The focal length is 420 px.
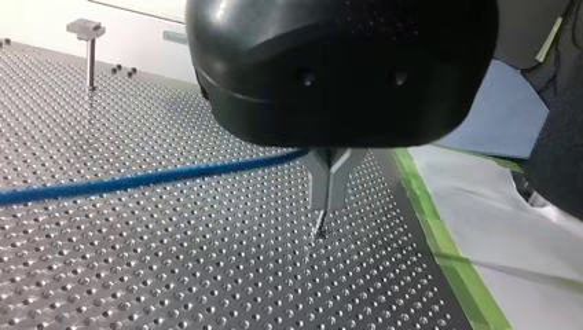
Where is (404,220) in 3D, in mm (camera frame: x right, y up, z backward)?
(154, -60, -592)

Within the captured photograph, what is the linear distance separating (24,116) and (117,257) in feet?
1.062

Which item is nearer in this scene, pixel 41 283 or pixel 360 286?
pixel 41 283

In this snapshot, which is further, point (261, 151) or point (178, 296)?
point (261, 151)

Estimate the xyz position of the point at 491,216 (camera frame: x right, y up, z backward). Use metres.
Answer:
(0.328, -0.065, -0.705)

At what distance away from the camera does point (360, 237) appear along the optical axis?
0.525 meters

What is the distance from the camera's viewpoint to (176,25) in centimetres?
125.1

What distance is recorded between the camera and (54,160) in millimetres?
503

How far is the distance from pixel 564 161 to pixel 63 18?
1338 mm

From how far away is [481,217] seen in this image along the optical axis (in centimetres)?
68.4

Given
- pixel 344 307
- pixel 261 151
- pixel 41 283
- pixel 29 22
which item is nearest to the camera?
pixel 41 283

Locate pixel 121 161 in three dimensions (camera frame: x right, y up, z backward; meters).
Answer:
(-0.225, 0.021, -0.540)

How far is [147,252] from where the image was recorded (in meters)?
0.406

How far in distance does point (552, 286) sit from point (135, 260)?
0.511 meters

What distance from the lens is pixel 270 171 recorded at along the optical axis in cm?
62.1

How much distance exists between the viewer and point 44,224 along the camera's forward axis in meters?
0.404

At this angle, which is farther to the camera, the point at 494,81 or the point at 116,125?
the point at 494,81

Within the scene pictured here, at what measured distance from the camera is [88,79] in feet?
2.322

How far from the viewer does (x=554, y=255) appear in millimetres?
638

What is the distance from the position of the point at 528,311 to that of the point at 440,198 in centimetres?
24.8

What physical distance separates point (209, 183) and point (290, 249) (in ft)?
0.501

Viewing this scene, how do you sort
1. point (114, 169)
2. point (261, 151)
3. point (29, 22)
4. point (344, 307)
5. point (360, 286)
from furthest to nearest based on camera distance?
point (29, 22) > point (261, 151) > point (114, 169) > point (360, 286) > point (344, 307)

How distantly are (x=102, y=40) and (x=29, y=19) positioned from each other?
8.09 inches
